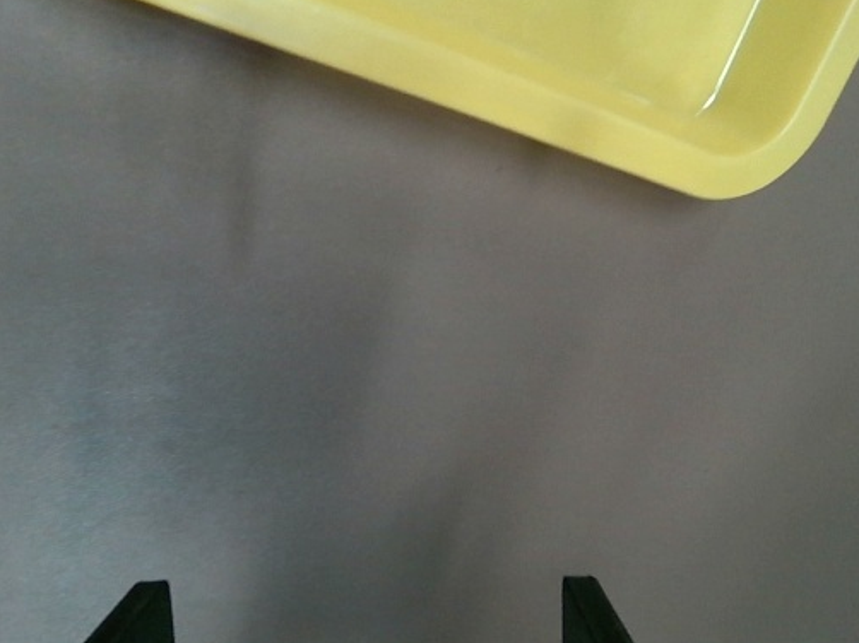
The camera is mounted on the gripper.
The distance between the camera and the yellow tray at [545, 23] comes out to 0.211 m.
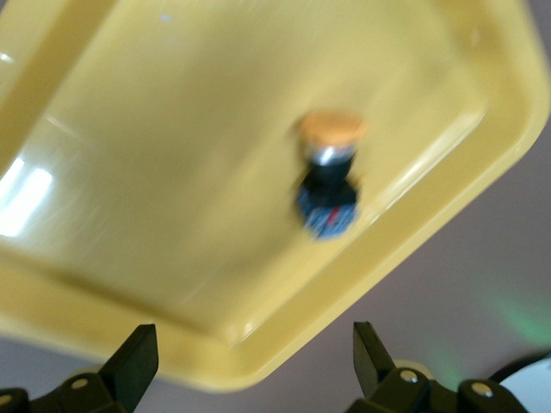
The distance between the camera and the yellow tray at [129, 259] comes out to 0.227 m.
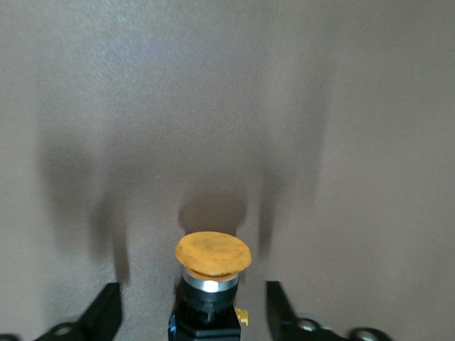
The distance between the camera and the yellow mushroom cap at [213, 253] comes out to 0.143 m.
